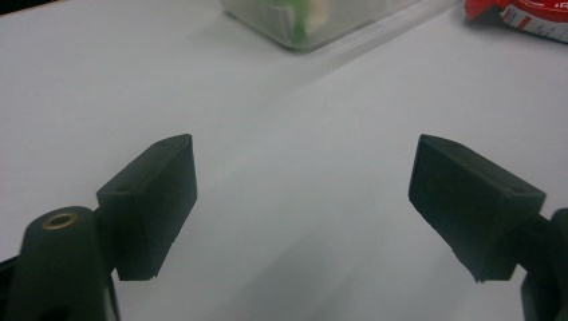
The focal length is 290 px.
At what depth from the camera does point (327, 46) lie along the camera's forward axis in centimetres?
26.2

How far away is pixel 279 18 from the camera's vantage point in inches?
9.19

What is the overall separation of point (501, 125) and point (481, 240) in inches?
6.37

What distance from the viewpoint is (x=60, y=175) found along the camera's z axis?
0.167 m

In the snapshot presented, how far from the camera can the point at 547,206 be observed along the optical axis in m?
0.154

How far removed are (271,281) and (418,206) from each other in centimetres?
7.2

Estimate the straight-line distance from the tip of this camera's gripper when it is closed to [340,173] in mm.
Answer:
62

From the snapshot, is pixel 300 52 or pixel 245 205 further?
pixel 300 52

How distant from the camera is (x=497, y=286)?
0.128 metres

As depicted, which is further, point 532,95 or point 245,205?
point 532,95

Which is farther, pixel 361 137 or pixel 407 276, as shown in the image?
pixel 361 137

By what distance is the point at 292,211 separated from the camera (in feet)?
0.499

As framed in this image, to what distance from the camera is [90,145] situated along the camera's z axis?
0.600 feet

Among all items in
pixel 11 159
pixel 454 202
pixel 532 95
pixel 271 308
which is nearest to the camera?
pixel 454 202

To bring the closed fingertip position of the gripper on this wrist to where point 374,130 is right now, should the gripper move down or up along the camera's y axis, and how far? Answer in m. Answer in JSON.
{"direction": "up", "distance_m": 0.022}

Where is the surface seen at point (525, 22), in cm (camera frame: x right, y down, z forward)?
(21.7, -12.5, 26.0)

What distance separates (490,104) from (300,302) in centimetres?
19.5

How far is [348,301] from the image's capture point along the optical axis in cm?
12.4

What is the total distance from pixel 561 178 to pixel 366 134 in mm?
113

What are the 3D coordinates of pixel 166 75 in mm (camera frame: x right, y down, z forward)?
(-94, -69, 233)

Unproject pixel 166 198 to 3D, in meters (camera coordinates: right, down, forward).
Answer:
(-0.033, 0.011, 0.082)

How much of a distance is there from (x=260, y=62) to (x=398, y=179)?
0.150 meters

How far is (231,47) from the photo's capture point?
0.261 meters

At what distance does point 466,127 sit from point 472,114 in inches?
0.67

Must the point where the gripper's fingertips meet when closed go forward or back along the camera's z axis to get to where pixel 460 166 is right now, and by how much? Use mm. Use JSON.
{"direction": "back", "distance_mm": 32}

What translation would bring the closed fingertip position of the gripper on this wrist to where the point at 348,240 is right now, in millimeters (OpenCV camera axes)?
(22, 37, 31)

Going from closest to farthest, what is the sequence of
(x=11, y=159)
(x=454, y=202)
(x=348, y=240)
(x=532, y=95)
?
1. (x=454, y=202)
2. (x=348, y=240)
3. (x=11, y=159)
4. (x=532, y=95)
